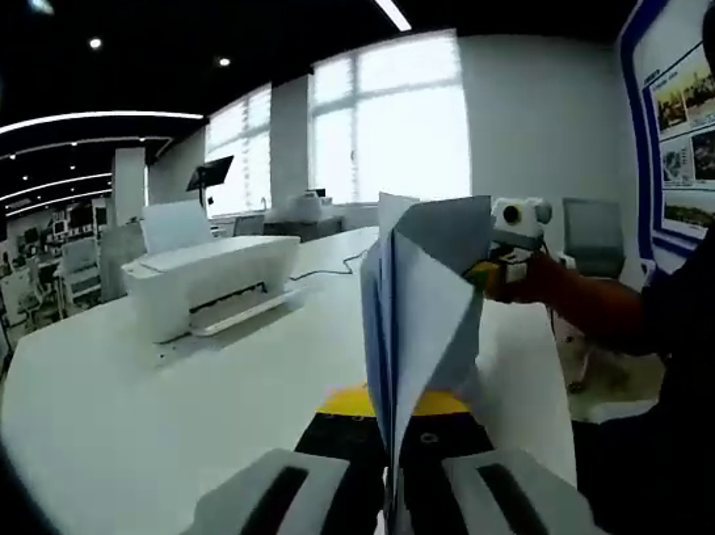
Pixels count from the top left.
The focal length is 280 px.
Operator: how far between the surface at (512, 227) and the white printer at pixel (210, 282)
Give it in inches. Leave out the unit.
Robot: 22.0
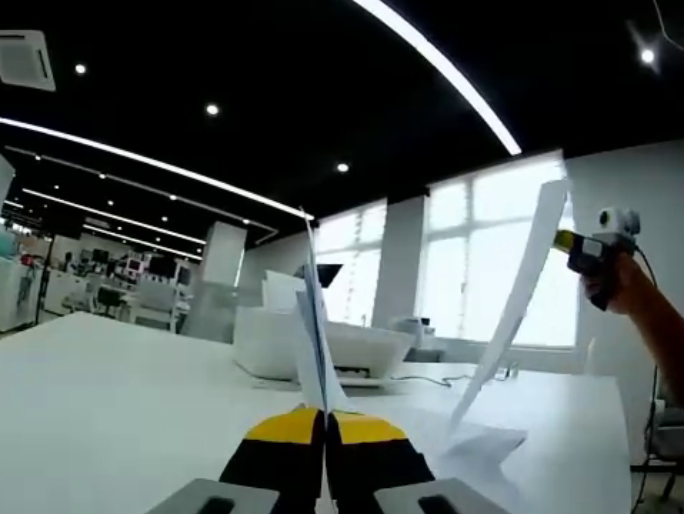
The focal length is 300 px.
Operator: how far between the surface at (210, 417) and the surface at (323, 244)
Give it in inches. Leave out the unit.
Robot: 190.9
